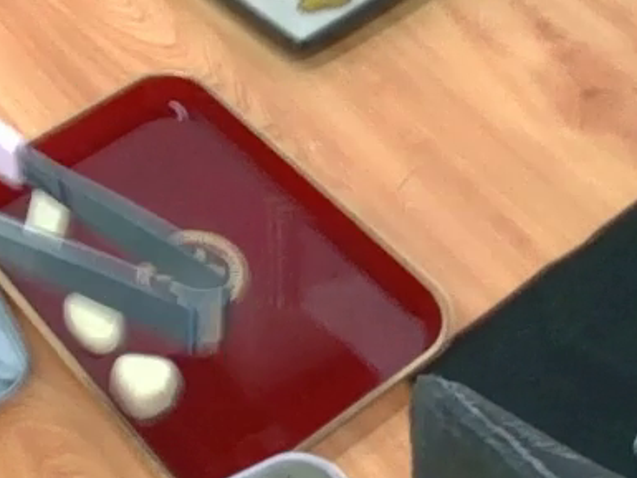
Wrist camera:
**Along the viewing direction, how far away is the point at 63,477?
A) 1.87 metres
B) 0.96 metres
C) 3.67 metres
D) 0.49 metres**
D

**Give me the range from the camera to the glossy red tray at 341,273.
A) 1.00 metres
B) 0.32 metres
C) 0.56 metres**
C

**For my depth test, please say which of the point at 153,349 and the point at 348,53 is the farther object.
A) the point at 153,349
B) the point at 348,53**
B

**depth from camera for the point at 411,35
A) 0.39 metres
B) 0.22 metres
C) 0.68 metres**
C

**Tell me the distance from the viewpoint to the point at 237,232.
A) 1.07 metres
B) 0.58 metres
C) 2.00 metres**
B

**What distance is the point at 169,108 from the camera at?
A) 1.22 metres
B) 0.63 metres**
B

